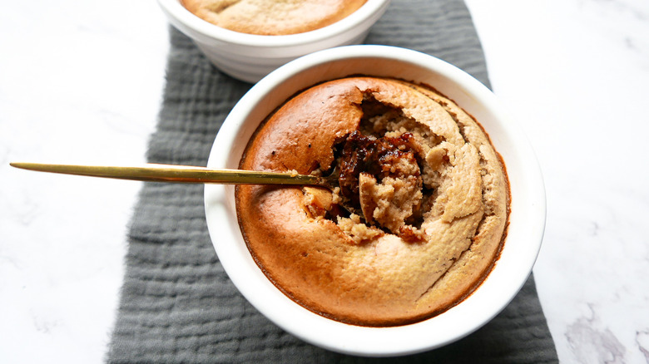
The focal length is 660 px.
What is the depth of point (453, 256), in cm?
20.0
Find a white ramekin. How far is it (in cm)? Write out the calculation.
Position in the image: (464, 98)
Edge pixels: (212, 150), (539, 248)
Size in pixels = sqrt((539 - 212)^2 + (248 - 150)^2) = 341 px
Actual size ≈ 10.7 cm
Distance from the camera = focal length * actual size / size in pixels = 660 * 10.7 / 341 = 20.7 cm
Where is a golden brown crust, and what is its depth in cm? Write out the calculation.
Position in the image: (376, 254)
Edge pixels: (239, 187), (503, 227)
Size in pixels = sqrt((503 - 239)^2 + (227 - 187)^2) = 267 px
Actual size ≈ 8.3 cm
Distance from the camera = focal length * actual size / size in pixels = 660 * 8.3 / 267 = 20.5 cm
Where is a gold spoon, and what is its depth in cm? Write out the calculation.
Position in the image: (184, 175)
Edge pixels: (12, 165), (336, 180)
Size in pixels = sqrt((336 - 12)^2 + (180 - 165)^2) = 324 px
Actual size ≈ 9.5 cm
Distance from the camera = focal length * actual size / size in pixels = 660 * 9.5 / 324 = 19.4 cm
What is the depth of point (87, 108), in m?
0.279
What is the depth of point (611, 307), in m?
0.247
